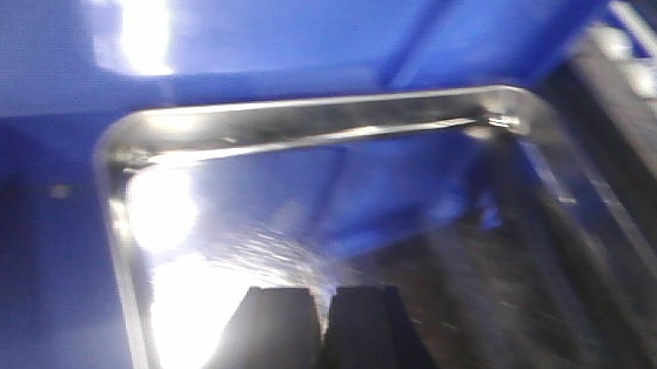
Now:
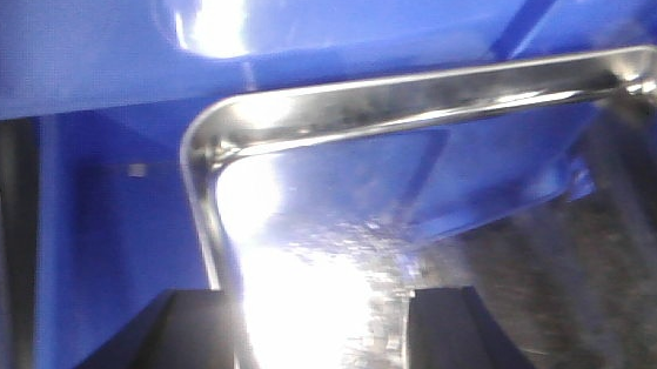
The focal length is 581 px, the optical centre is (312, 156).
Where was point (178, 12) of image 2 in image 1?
[100, 33]
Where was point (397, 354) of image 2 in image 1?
hidden
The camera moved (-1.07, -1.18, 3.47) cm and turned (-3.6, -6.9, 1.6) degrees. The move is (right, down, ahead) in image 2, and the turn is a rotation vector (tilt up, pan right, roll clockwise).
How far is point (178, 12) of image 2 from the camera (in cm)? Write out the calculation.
Same point in image 1: (100, 33)
Lens distortion: small
Corrected for the turn = (100, 33) rotated by (3.6, 6.9, -1.6) degrees = (170, 4)
Parallax in x = 170 - 178 = -8 px, too small to triangulate
Estimated depth ≈ 21.9 cm
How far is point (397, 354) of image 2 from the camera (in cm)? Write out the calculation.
Same point in image 1: hidden, so can't triangulate
Estimated depth ≈ 24.3 cm
